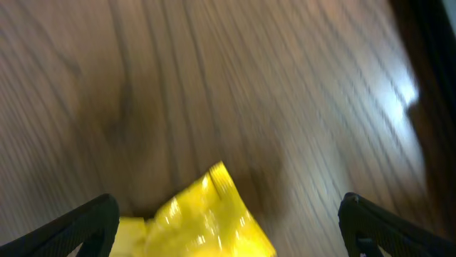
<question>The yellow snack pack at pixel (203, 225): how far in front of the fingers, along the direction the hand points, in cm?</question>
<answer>3.0 centimeters from the fingertips.</answer>
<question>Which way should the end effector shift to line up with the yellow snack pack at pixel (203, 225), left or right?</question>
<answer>Left!</answer>
